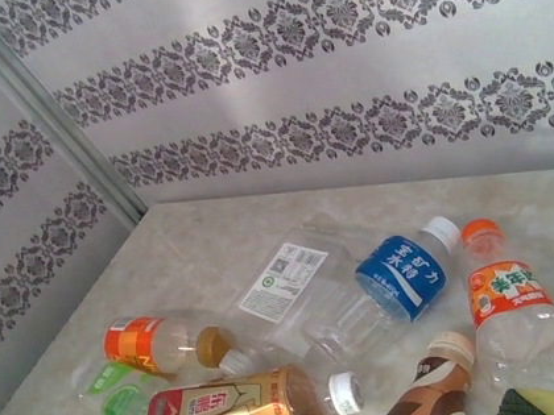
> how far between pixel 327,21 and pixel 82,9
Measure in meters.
A straight line from pixel 327,21 to pixel 82,9 would be 0.317 m long.
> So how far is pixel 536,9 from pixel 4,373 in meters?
The distance separating pixel 536,9 and pixel 4,373 is roughly 0.786 m.
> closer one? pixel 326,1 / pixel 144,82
Measured from the camera, the closer of pixel 326,1 and pixel 144,82 is pixel 326,1.
